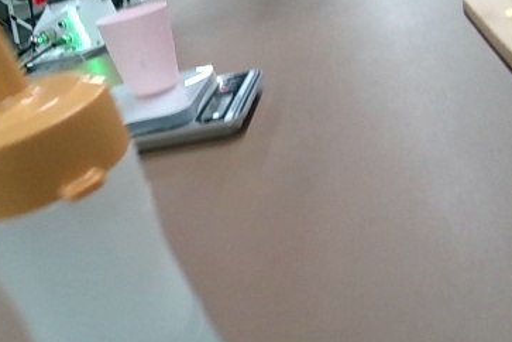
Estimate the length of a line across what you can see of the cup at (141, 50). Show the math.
Actual size ≈ 6.6 cm
Endpoints: (112, 59), (173, 42)
Size in the image = √((173 − 112)² + (59 − 42)²) = 63 px
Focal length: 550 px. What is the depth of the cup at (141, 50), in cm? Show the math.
Depth = focal length × actual size / size in the image = 550 × 6.6 / 63 = 57.6 cm
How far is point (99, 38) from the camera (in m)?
1.150
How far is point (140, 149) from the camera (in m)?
0.545
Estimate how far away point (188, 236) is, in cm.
37.7
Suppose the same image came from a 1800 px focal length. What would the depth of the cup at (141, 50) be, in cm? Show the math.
Depth = focal length × actual size / size in the image = 1800 × 6.6 / 63 = 188.6 cm
